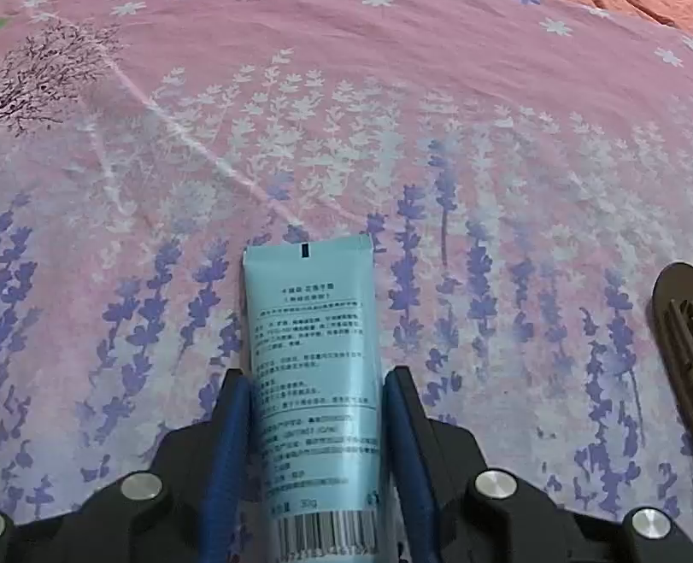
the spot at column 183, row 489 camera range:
76 millimeters
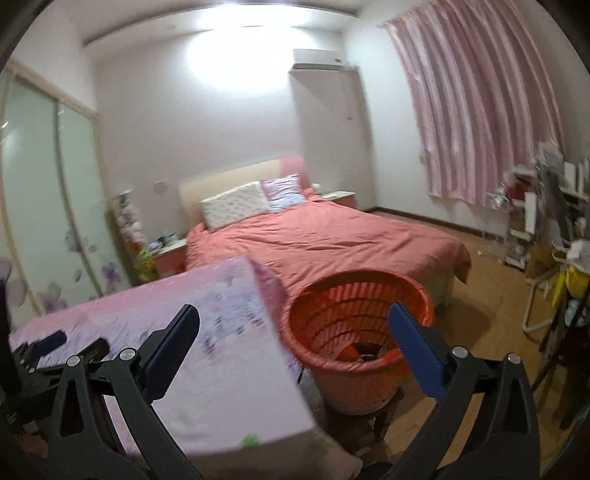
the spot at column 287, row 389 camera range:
241 millimeters
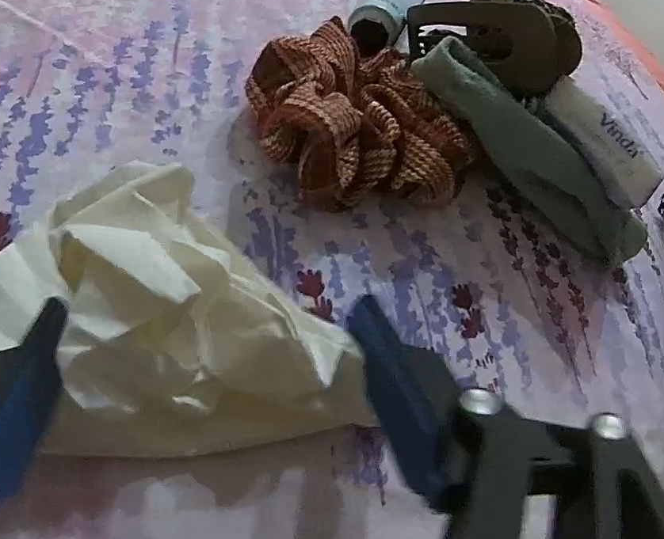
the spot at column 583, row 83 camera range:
294 millimeters
